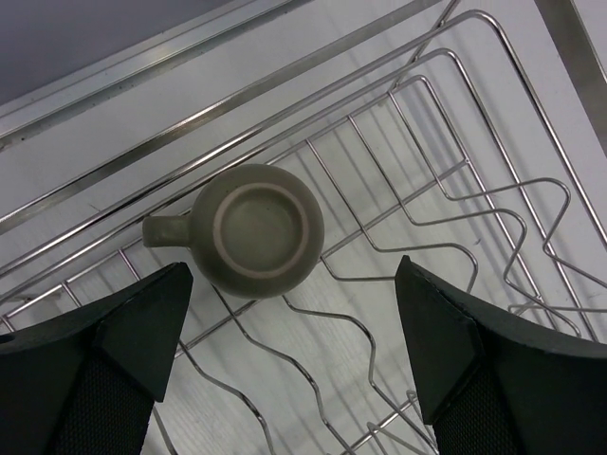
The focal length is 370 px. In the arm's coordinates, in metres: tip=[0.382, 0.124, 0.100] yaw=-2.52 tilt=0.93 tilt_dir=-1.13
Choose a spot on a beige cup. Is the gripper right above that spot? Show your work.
Beige cup: pixel (251, 231)
Where the gripper would land: (282, 288)
Gap right in the image ≈ -0.014 m
Gap up in the image ≈ 0.025 m
Image right, in the arm's axes = (cos(yaw), sin(yaw)) = (cos(-2.52), sin(-2.52)) = (-0.813, -0.582)
Image up, in the arm's axes = (-sin(yaw), cos(yaw)) = (0.582, -0.813)
Move = gap right * image right + gap up * image up = -0.014 * (-0.813, -0.582) + 0.025 * (0.582, -0.813) = (0.026, -0.012) m
Goal = tip + move = (0.382, 0.124) + (0.026, -0.012) = (0.408, 0.112) m
Distance to move = sqrt(0.026^2 + (-0.012)^2) = 0.029 m
Lined up (within 0.02 m)? 0.029 >= 0.02, so no
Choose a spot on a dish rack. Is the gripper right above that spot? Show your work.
Dish rack: pixel (380, 144)
Where the gripper would land: (282, 288)
Gap right in the image ≈ 0.081 m
Gap up in the image ≈ 0.091 m
Image right, in the arm's axes = (cos(yaw), sin(yaw)) = (cos(-2.52), sin(-2.52)) = (-0.813, -0.582)
Image up, in the arm's axes = (-sin(yaw), cos(yaw)) = (0.582, -0.813)
Move = gap right * image right + gap up * image up = 0.081 * (-0.813, -0.582) + 0.091 * (0.582, -0.813) = (-0.013, -0.121) m
Goal = tip + move = (0.382, 0.124) + (-0.013, -0.121) = (0.369, 0.003) m
Distance to move = sqrt((-0.013)^2 + (-0.121)^2) = 0.122 m
Lined up (within 0.02 m)? 0.122 >= 0.02, so no
